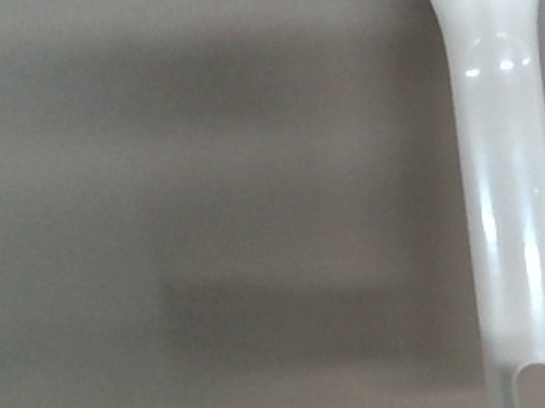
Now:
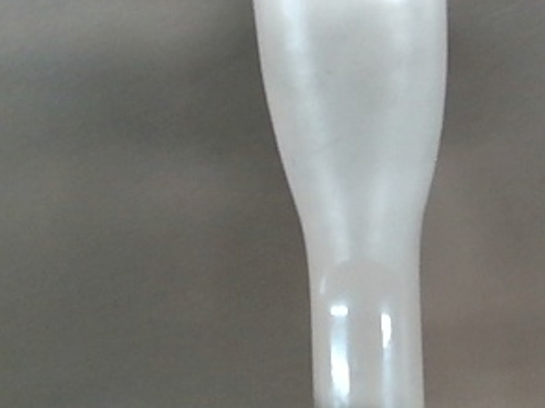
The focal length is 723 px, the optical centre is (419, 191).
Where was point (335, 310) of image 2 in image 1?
moved
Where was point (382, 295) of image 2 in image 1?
moved
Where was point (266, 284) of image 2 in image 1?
out of view
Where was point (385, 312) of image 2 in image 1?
moved
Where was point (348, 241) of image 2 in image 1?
moved
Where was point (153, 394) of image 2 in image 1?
out of view
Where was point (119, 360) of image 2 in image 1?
out of view
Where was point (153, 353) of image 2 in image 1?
out of view
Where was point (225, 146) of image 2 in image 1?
out of view
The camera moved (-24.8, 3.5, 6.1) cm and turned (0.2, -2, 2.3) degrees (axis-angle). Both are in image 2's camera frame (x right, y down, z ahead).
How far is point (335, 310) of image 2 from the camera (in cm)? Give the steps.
Same point in image 1: it moved, so can't triangulate
Depth ≈ 14.5 cm
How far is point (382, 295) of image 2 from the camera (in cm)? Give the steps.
Same point in image 1: it moved, so can't triangulate
Depth ≈ 14.5 cm
